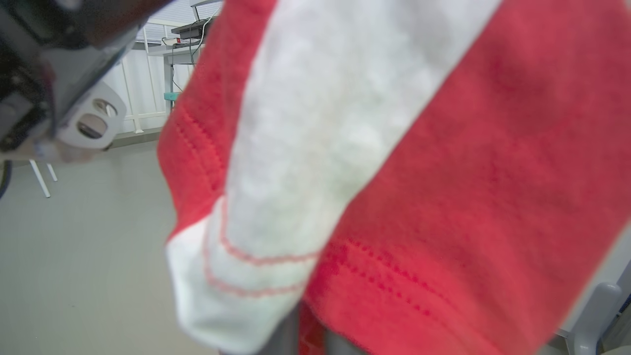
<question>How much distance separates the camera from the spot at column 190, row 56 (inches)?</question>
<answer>~52.0 inches</answer>
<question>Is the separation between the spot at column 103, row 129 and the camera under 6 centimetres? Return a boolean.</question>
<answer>false</answer>
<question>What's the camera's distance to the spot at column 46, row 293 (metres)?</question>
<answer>~0.569 metres</answer>
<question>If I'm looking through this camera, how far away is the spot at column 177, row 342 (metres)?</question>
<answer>~0.502 metres</answer>
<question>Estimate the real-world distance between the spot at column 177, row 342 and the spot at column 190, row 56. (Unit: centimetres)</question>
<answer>~136.9 centimetres</answer>
